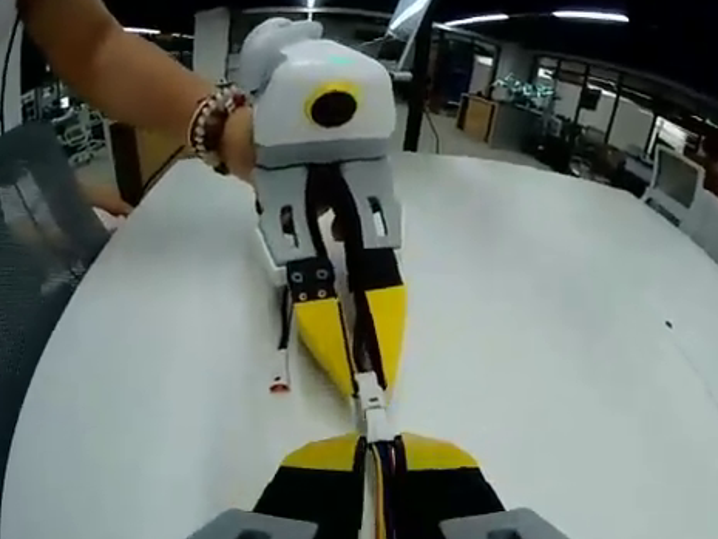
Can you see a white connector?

Yes.

